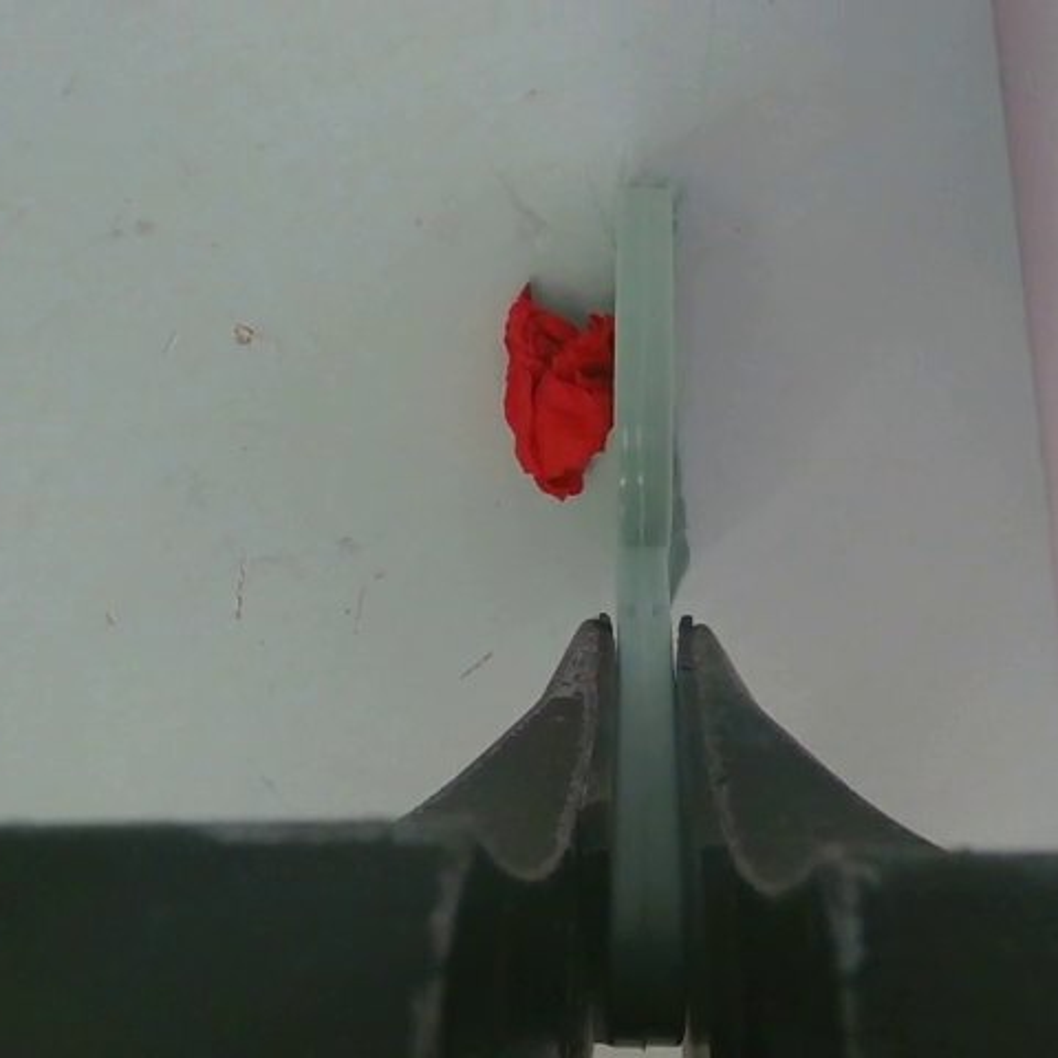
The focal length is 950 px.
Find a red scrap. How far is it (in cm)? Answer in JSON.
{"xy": [558, 386], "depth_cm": 23.3}
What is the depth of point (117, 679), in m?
0.21
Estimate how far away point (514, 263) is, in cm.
23.2
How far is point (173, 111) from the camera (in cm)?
18.3
